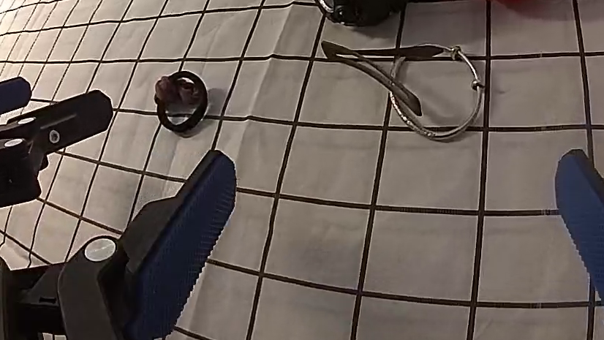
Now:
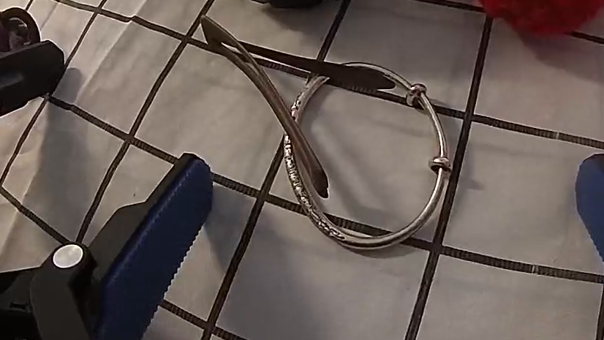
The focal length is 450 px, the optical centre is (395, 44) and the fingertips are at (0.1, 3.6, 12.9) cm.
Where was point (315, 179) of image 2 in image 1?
[412, 110]
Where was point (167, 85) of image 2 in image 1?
[310, 87]
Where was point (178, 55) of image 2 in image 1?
[310, 69]
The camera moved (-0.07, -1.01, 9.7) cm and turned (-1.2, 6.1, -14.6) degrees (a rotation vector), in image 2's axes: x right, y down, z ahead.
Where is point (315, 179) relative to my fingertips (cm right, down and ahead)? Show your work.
Match in image 1: (412, 110)
Lens distortion: small
With the camera's turn undone = (412, 110) rotated by (1.2, -6.1, 14.6) degrees = (349, 97)
Disparity in y = 97 - 179 = -82 px
Pixels from centre = 97 - 44 = 53 px
Depth = (focal length * move down - pixels from centre * move ahead) / disparity = (450 * (-1.01) - 53 * 9.7) / (-82) = (-454.5 - 514.1) / (-82) = -968.6 / (-82) = 11.8 cm
Right of the camera ≈ -2.2 cm
Down from the camera ≈ 3.7 cm
Offset = (right, down, depth) - fingertips = (-2.2, 3.7, 11.8) - (0.1, 3.6, 12.9) = (-2.3, 0.1, -1.1) cm
Between the fingers? maybe
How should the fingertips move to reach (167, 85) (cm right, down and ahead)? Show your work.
Match in image 1: (310, 87)
Lens distortion: too large to triangulate
Estimated depth ≈ 12.7 cm
Right of the camera ≈ -7.1 cm
Down from the camera ≈ 1.3 cm
Offset = (right, down, depth) - fingertips = (-7.1, 1.3, 12.7) - (0.1, 3.6, 12.9) = (-7.2, -2.3, -0.2) cm
Between the fingers? no
